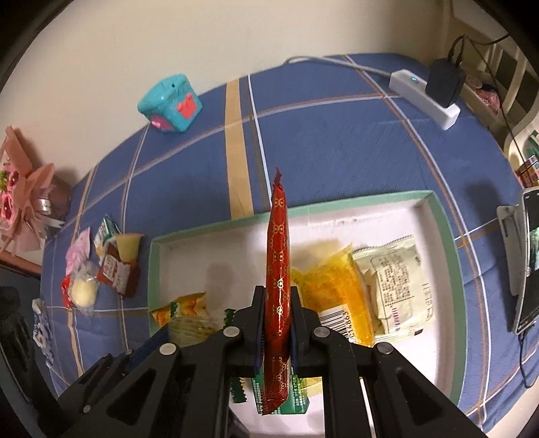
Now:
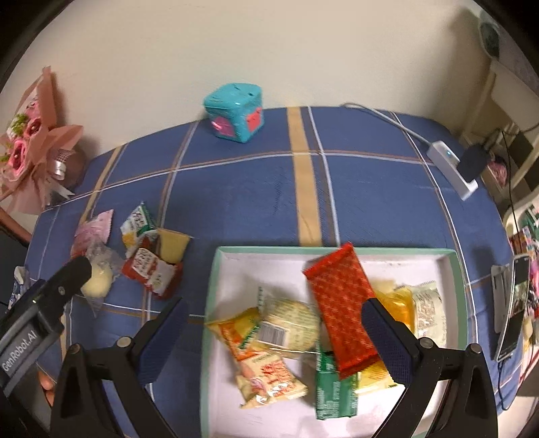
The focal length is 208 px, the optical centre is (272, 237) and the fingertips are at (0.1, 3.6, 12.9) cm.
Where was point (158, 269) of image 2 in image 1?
[118, 271]
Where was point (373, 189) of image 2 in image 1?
[314, 138]
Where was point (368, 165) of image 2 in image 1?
[311, 114]
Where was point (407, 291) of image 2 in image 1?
[365, 255]
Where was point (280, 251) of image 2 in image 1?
[210, 229]
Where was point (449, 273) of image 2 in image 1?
[431, 222]
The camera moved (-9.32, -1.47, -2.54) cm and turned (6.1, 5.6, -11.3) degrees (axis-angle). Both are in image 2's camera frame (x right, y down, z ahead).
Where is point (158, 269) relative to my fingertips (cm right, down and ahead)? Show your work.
Match in image 1: (118, 271)
Lens distortion: too large to triangulate
Depth by eye ≈ 21.3 cm
Right of the camera ≈ -13.3 cm
Down from the camera ≈ 3.7 cm
Offset = (right, down, depth) − fingertips = (-13.3, 3.7, 21.3) − (0.1, 3.6, 12.9) = (-13.4, 0.1, 8.4) cm
If I closed now, would that point be between the fingertips? no
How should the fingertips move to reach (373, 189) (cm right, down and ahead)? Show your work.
Match in image 1: (314, 138)
Lens distortion: too large to triangulate
Depth by eye ≈ 26.0 cm
Right of the camera ≈ 14.0 cm
Down from the camera ≈ -6.7 cm
Offset = (right, down, depth) − fingertips = (14.0, -6.7, 26.0) − (0.1, 3.6, 12.9) = (13.9, -10.3, 13.1) cm
If I closed now, would that point be between the fingertips? no
